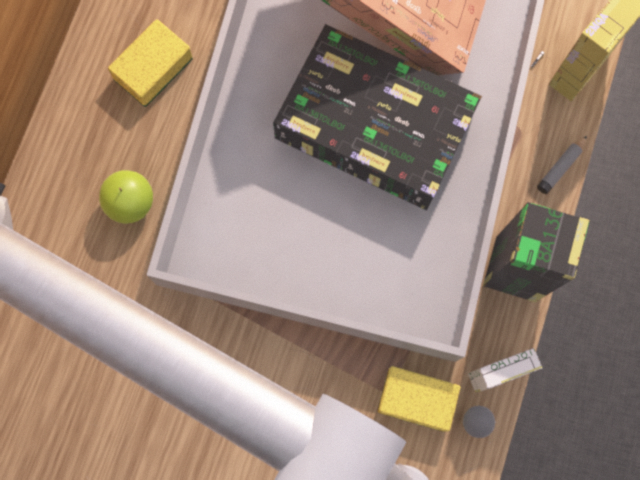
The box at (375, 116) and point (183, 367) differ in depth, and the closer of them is point (183, 367).
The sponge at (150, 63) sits 1.24 m from the camera.
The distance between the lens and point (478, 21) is 1.25 m.
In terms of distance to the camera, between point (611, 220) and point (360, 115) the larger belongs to point (611, 220).
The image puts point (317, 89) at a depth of 1.21 m.
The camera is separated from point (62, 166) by 1.25 m.
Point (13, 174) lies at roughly 1.25 m from the camera.
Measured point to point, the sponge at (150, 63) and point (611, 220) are 1.09 m apart.
